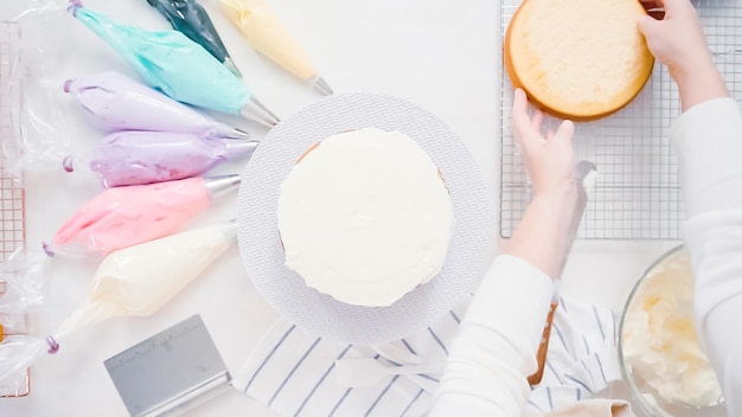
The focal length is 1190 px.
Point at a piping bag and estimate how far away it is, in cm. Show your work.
Position in the image: (136, 215)
Opposite edges: (44, 245), (238, 179)
Size in the image = √((238 - 44)² + (245 - 179)²) = 205 px
True size ≈ 21.5 cm
Distance from the camera = focal length · true size / size in the image = 1190 · 21.5 / 205 = 124.8 cm
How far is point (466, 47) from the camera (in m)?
1.292
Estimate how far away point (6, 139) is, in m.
1.267
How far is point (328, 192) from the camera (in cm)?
113.9
